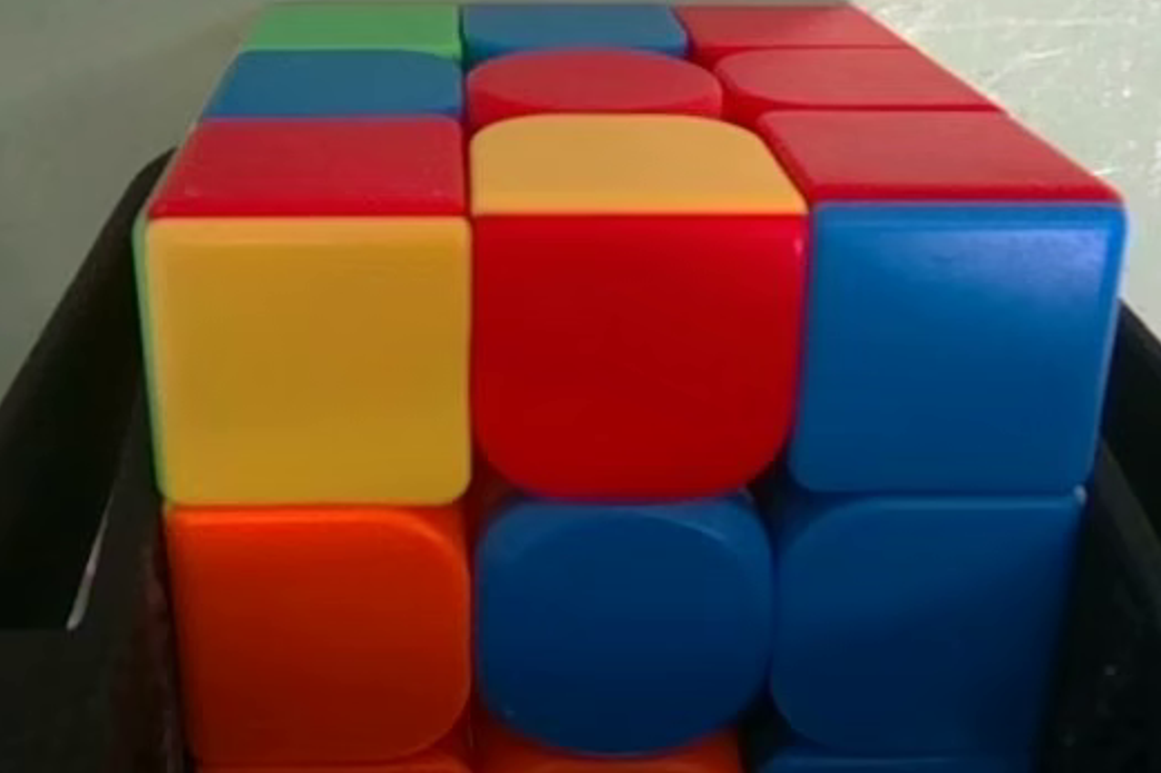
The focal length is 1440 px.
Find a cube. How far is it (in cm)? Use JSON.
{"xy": [620, 475], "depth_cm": 9.0}
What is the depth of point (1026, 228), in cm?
8.4
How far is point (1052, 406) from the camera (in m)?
0.088
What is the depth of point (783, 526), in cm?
9.3
